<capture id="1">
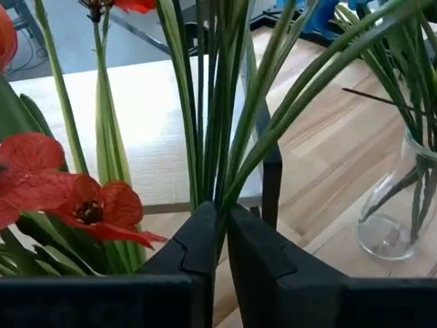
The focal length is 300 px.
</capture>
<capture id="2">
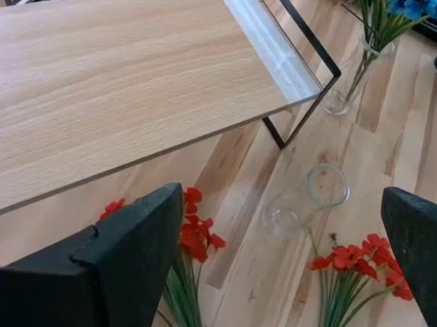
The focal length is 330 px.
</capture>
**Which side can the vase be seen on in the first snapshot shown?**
Right

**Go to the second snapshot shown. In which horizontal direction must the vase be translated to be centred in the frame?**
Left

